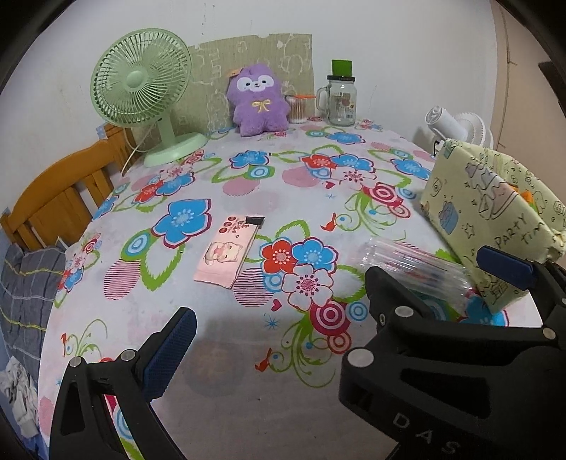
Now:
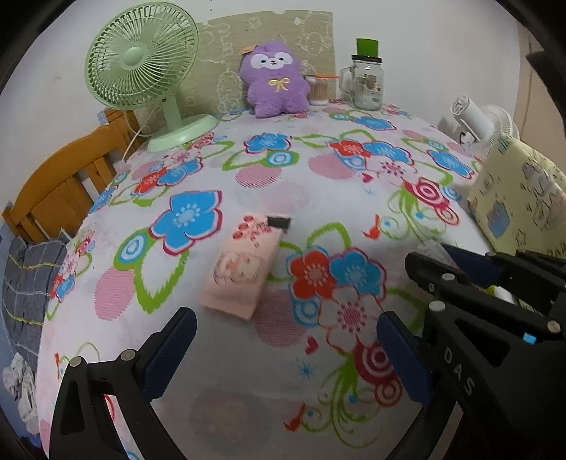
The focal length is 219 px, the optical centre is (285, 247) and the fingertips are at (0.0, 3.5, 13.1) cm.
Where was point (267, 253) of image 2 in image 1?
[245, 242]
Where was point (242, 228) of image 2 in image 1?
[226, 225]
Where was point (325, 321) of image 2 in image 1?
[287, 288]
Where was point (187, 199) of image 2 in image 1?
[182, 206]
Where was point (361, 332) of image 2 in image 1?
[314, 295]
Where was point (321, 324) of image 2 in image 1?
[284, 290]
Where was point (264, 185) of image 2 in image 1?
[245, 193]
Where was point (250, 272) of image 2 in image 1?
[232, 255]
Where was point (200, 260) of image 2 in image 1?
[194, 250]
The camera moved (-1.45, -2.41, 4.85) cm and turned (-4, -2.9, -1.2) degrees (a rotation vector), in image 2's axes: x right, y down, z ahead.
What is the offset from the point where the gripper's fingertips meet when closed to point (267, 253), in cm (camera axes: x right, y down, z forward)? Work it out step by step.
Same point in image 1: (245, 242)
Lens distortion: small
Without the rotation = (245, 242) rotated by (4, 2.9, 1.2) degrees = (256, 226)
Parallax in y = 226 - 253 = -27 px
Pixels from centre = 226 - 247 = -21 px
Depth = (focal length × move down - pixels from centre × move ahead) / parallax = (219 × (-2.41) - (-21) × 4.85) / (-27) = (-527.79 - (-101.85)) / (-27) = -425.94 / (-27) = 15.8 cm
Right of the camera = (x - centre x) × depth / focal length = (267 - 285) × 15.8 / 219 = -1.3 cm
Down from the camera = (y - centre y) × depth / focal length = (253 - 247) × 15.8 / 219 = 0.4 cm
From the fingertips = (right, down, depth) - fingertips = (-1.3, 0.4, 15.8) - (0.0, 3.5, 13.1) = (-1.3, -3.1, 2.7) cm
Would the fingertips close on that exact spot? no
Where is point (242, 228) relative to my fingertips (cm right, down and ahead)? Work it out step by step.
Same point in image 1: (226, 225)
Lens distortion: small
Without the rotation = (226, 225) rotated by (4, 2.9, 1.2) degrees = (238, 209)
Parallax in y = 209 - 228 = -19 px
Pixels from centre = 209 - 247 = -38 px
Depth = (focal length × move down - pixels from centre × move ahead) / parallax = (219 × (-2.41) - (-38) × 4.85) / (-19) = (-527.79 - (-184.3)) / (-19) = -343.49 / (-19) = 18.1 cm
Right of the camera = (x - centre x) × depth / focal length = (242 - 285) × 18.1 / 219 = -3.6 cm
Down from the camera = (y - centre y) × depth / focal length = (228 - 247) × 18.1 / 219 = -1.6 cm
From the fingertips = (right, down, depth) - fingertips = (-3.6, -1.6, 18.1) - (0.0, 3.5, 13.1) = (-3.6, -5.1, 5.0) cm
Would the fingertips close on that exact spot? no
